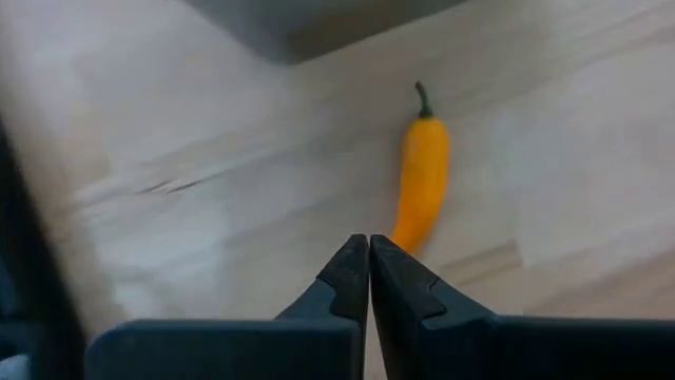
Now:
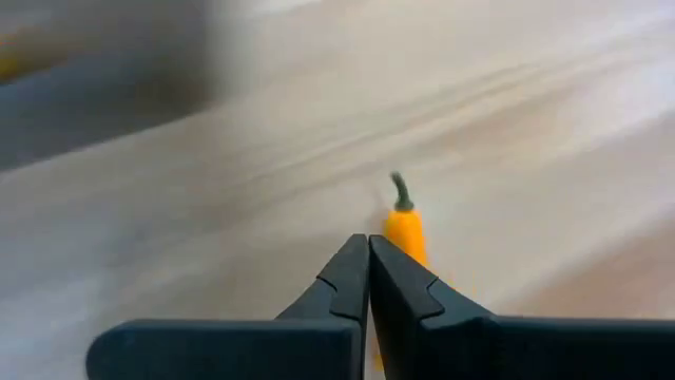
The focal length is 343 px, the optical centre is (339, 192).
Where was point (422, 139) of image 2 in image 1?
out of view
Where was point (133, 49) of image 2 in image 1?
out of view
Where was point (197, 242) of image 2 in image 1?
[496, 106]
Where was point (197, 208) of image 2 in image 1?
[496, 77]
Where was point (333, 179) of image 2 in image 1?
[617, 50]
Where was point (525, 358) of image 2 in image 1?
on the gripper
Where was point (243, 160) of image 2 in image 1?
[535, 34]
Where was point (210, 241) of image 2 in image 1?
[506, 105]
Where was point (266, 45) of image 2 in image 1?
out of view
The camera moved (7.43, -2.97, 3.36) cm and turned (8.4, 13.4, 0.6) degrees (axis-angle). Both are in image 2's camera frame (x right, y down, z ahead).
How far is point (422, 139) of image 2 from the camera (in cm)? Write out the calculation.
Same point in image 1: out of view, so can't triangulate
Estimated depth: about 13.1 cm
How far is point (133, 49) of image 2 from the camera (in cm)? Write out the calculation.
Same point in image 1: out of view, so can't triangulate
Estimated depth: about 11.1 cm
